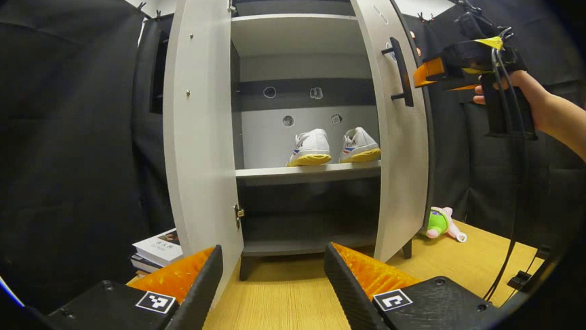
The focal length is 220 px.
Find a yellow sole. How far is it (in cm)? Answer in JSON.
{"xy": [308, 160], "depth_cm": 41.5}
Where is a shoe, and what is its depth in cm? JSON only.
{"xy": [362, 150], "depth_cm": 39.9}
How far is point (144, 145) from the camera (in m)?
0.850
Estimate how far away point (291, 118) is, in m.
0.715
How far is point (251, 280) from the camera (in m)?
0.443
